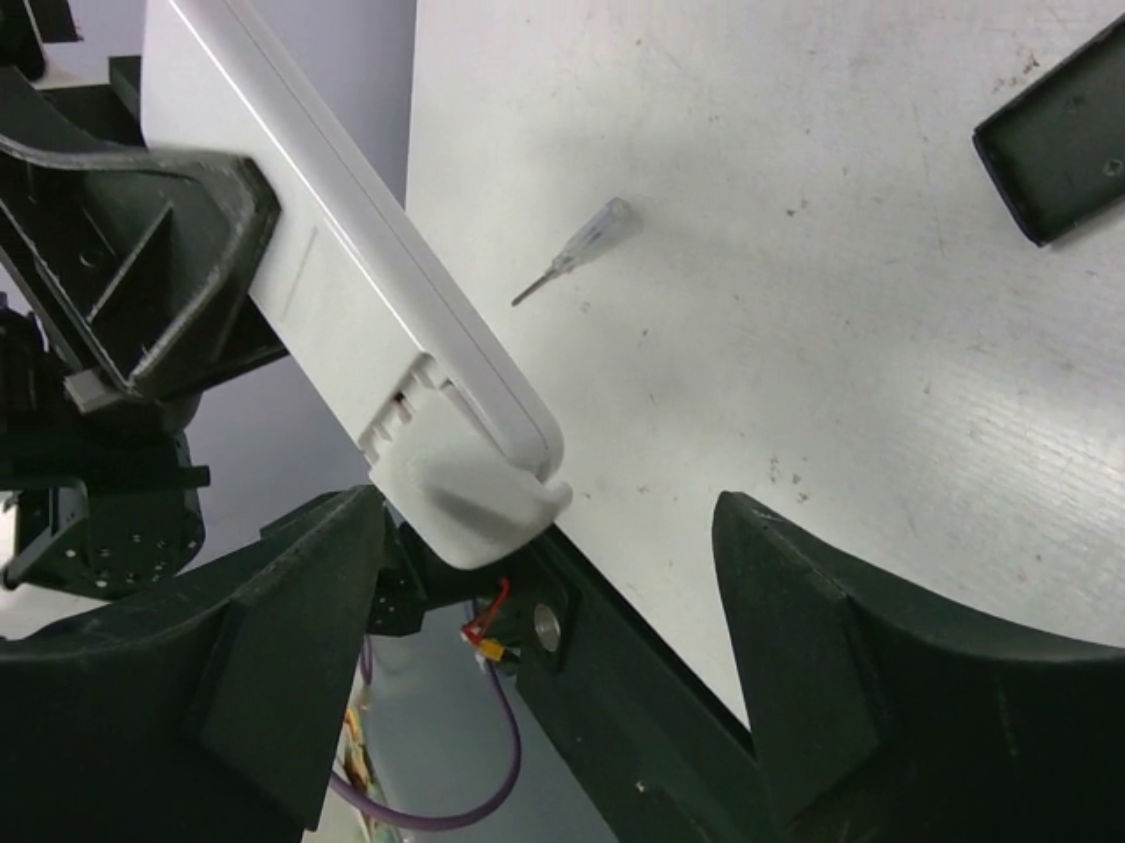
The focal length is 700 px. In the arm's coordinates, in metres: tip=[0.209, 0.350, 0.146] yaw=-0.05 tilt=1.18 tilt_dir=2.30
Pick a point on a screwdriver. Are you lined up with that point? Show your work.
Screwdriver: at (607, 223)
Spot straight below the gripper: (545, 506)
Gap right in the image ≈ -0.159 m, after correcting for the viewing angle (in raw pixels, the point is right of the landing spot)
Gap up in the image ≈ 0.083 m
Image right, in the arm's axes = (cos(yaw), sin(yaw)) = (cos(-0.05), sin(-0.05)) = (0.999, -0.050)
Image up, in the arm's axes = (-sin(yaw), cos(yaw)) = (0.050, 0.999)
Move = gap right × image right + gap up × image up = -0.159 × (0.999, -0.050) + 0.083 × (0.050, 0.999) = (-0.155, 0.091) m
New position = tip + move = (0.209, 0.350) + (-0.155, 0.091) = (0.054, 0.441) m
Length of the move = √((-0.155)² + 0.091²) = 0.180 m
Lined up (within 0.02 m)? 0.180 ≥ 0.02, so no
